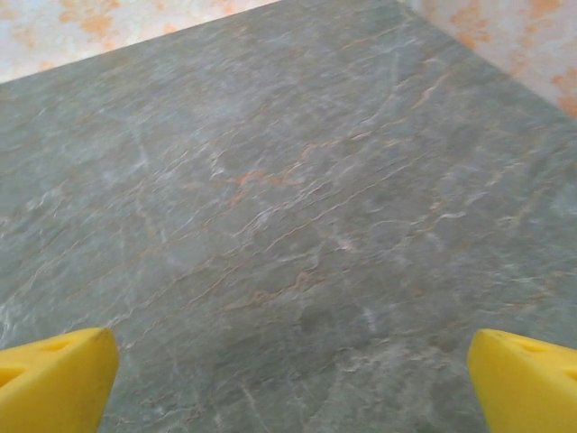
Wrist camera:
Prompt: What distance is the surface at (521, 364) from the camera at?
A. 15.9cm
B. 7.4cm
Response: B.

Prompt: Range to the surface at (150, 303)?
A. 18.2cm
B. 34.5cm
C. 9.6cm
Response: A.

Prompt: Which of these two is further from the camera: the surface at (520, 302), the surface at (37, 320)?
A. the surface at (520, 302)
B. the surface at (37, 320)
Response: B.

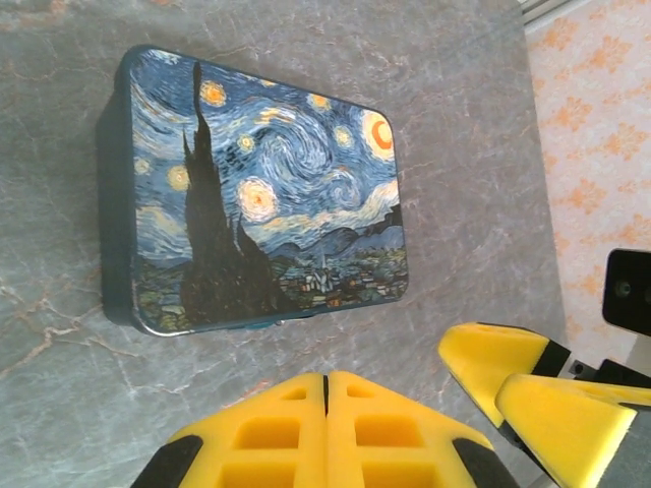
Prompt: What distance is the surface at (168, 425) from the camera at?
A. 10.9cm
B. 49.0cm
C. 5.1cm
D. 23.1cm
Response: D.

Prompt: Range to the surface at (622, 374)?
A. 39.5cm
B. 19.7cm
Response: B.

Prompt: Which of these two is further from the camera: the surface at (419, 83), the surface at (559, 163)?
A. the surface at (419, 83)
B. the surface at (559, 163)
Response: B.

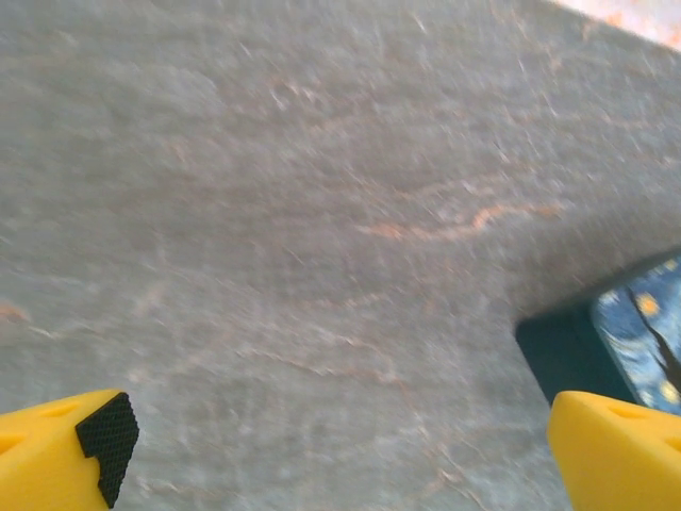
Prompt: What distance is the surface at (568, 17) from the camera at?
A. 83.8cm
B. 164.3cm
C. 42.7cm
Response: C.

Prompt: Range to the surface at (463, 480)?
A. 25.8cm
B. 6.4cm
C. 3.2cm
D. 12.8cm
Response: A.

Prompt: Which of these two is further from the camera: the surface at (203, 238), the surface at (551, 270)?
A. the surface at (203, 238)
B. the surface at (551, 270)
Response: B.

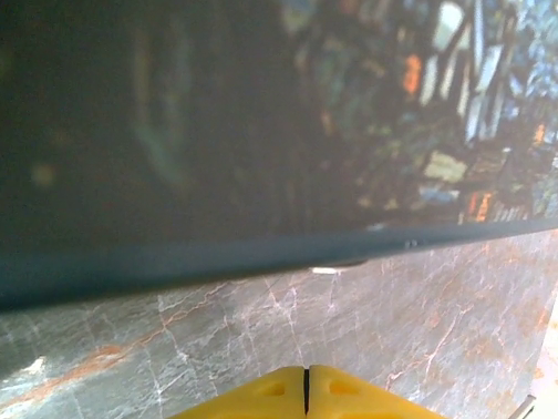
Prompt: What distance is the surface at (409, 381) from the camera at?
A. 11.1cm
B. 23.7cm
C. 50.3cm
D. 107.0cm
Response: B.

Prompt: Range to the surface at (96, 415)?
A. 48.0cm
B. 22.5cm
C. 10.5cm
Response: C.

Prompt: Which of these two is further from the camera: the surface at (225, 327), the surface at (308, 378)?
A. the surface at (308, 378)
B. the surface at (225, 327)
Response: B.

